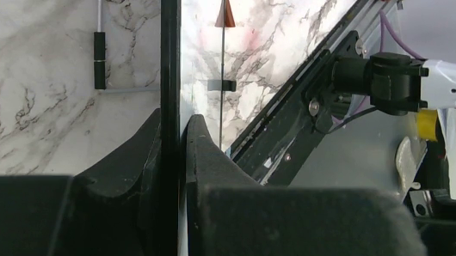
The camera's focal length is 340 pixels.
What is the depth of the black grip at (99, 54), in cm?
31.6
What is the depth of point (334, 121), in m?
0.61
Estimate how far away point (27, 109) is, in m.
0.28
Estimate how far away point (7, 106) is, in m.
0.27
